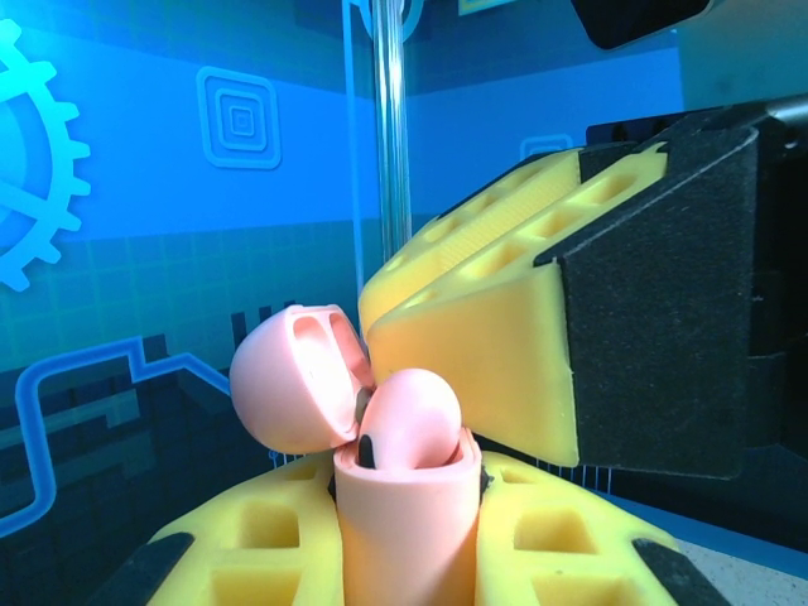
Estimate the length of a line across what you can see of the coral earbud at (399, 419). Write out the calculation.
True span ≈ 1.5 cm
Endpoints: (361, 419), (461, 419)
Apparent span = 461 − 361 = 100 px
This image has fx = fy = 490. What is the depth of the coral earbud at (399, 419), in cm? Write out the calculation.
Depth = focal length × true span ÷ apparent span = 490 × 1.5 ÷ 100 = 7.3 cm
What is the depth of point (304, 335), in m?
0.082
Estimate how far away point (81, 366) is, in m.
0.489
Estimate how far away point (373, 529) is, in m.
0.066
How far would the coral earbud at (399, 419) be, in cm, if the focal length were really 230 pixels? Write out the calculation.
Depth = focal length × true span ÷ apparent span = 230 × 1.5 ÷ 100 = 3.5 cm
